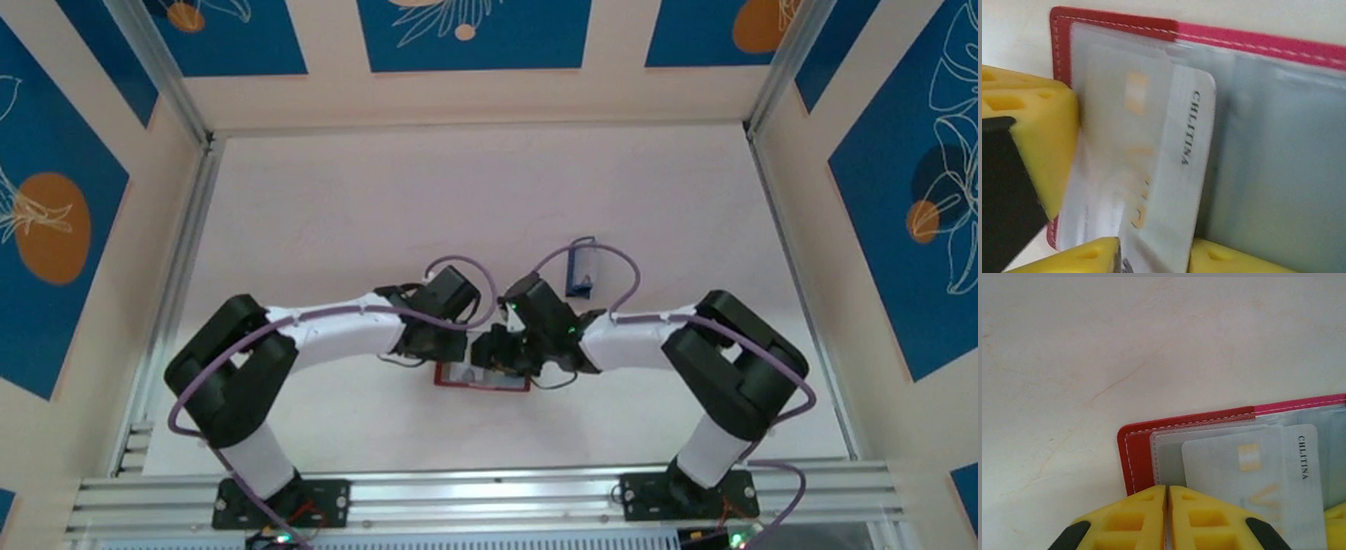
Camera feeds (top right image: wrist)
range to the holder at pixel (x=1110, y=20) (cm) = 10
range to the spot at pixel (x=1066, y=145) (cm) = 10
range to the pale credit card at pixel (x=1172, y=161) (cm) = 8
